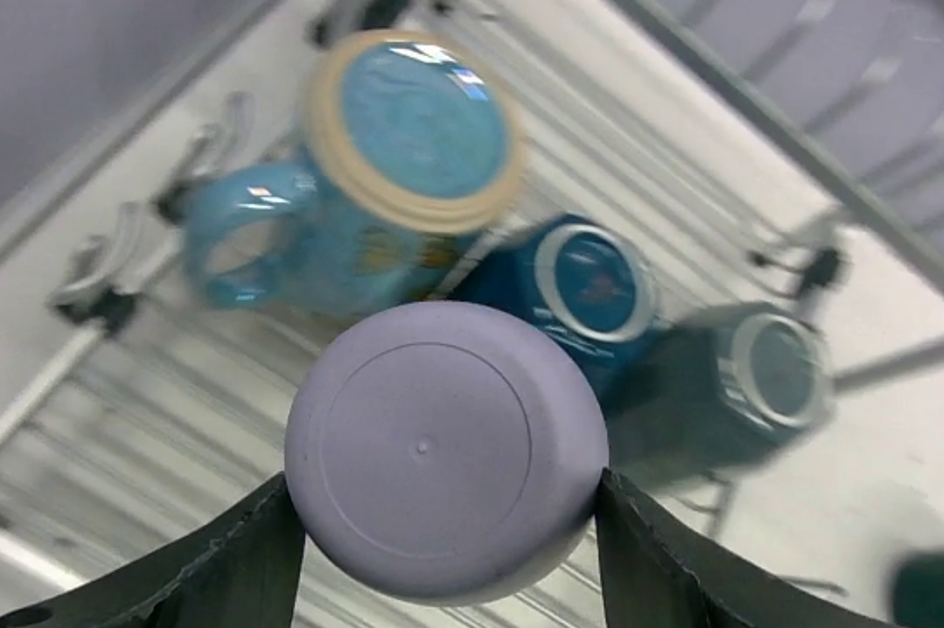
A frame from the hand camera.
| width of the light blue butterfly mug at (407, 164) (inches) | 3 |
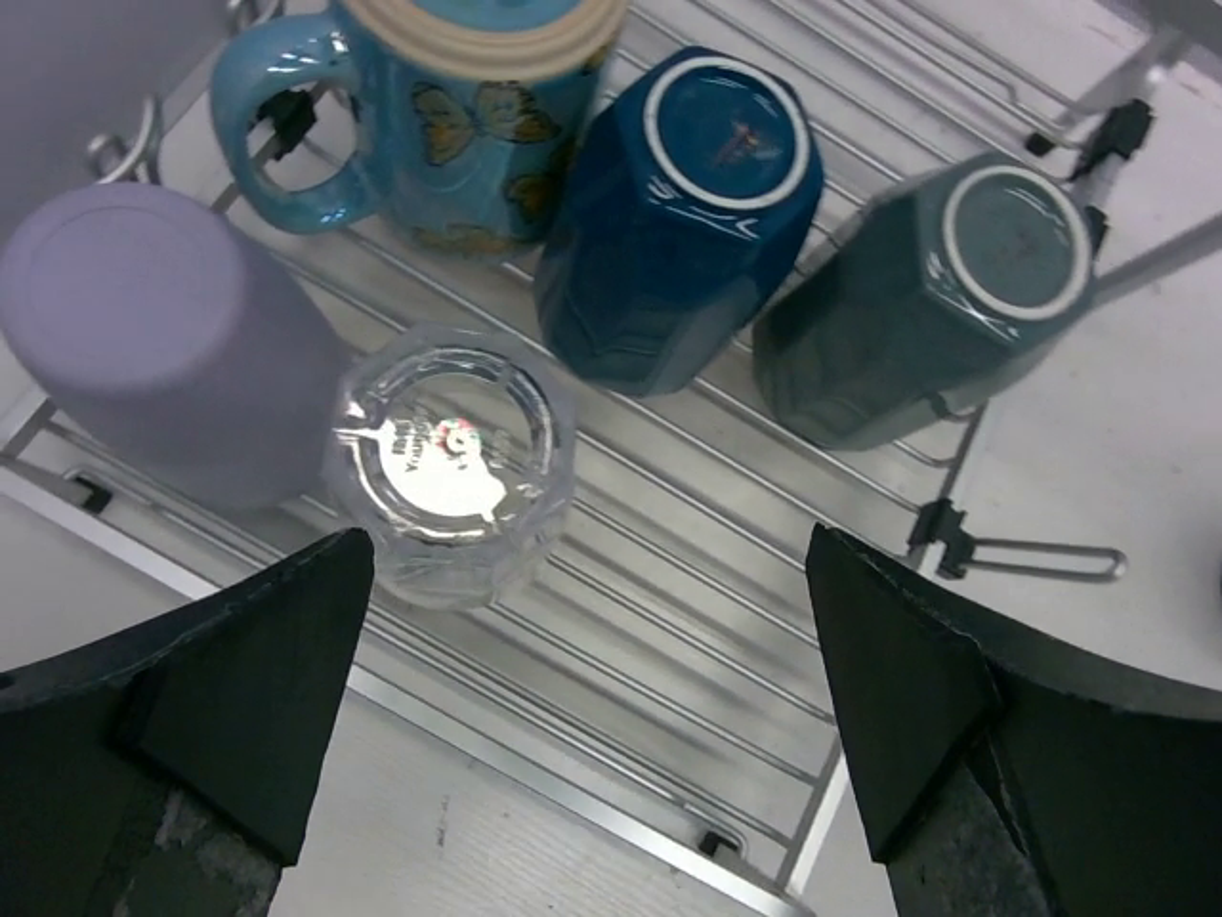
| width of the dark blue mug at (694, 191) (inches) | 3 |
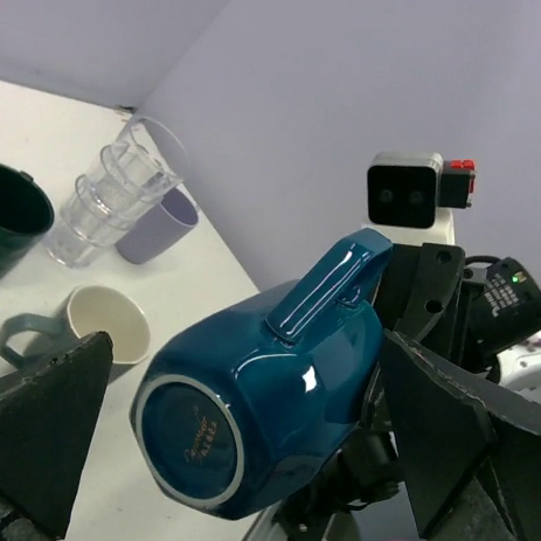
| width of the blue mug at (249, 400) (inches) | 3 |
